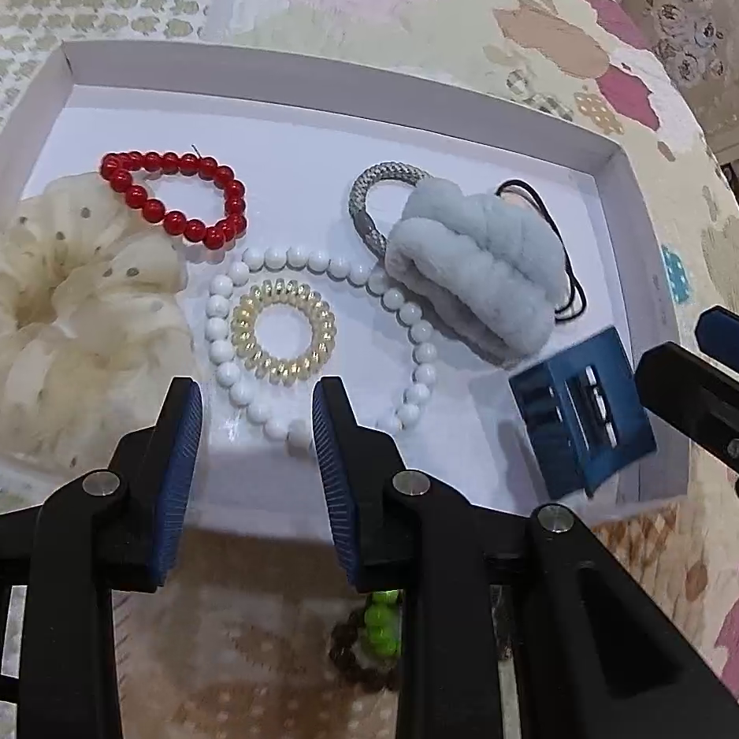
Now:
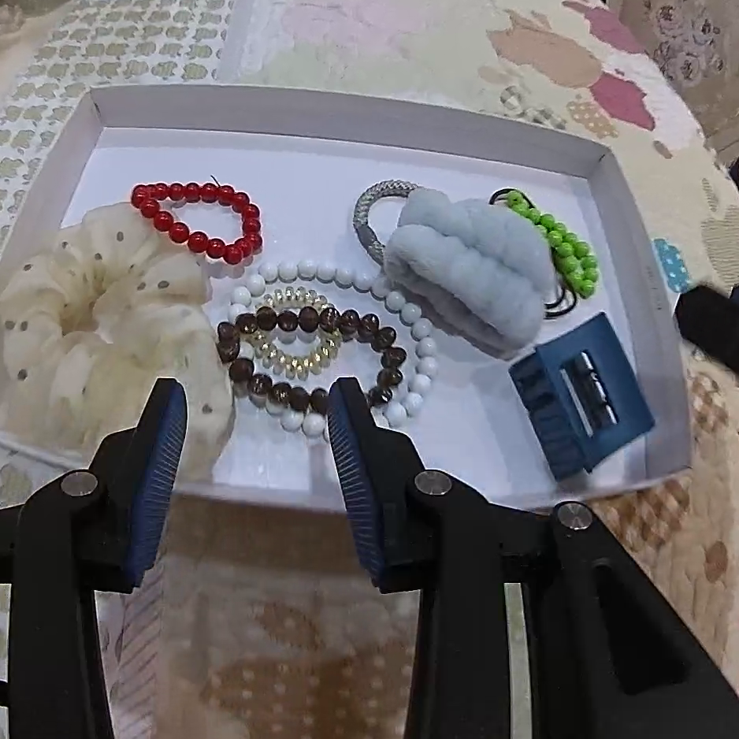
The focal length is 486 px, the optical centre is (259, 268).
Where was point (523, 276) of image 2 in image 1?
[536, 283]
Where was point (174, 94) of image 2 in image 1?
[154, 51]
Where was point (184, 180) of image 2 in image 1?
[161, 149]
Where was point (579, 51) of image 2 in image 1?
[586, 40]
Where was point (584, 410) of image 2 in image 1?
[585, 427]
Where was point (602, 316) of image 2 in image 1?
[611, 329]
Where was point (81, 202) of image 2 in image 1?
[45, 169]
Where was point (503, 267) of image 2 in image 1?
[516, 272]
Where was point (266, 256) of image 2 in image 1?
[250, 240]
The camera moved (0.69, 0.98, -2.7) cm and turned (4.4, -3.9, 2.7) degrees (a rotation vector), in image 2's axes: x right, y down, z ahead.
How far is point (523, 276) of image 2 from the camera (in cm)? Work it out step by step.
Match in image 1: (536, 283)
Lens distortion: too large to triangulate
Depth ≈ 18.8 cm
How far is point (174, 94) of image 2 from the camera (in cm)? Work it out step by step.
Match in image 1: (154, 51)
Lens distortion: too large to triangulate
Depth ≈ 27.3 cm
